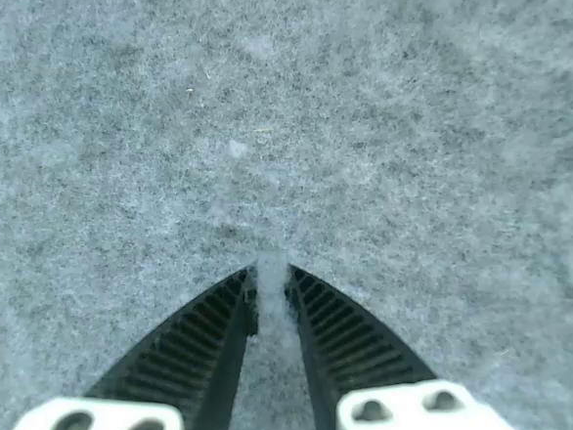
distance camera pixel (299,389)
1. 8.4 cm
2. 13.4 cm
2
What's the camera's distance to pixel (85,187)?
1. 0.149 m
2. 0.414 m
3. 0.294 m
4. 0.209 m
1
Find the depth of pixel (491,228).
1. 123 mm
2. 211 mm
1
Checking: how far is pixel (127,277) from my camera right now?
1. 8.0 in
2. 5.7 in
2
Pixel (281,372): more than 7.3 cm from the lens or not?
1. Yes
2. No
1
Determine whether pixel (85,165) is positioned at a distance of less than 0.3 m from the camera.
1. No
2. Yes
2
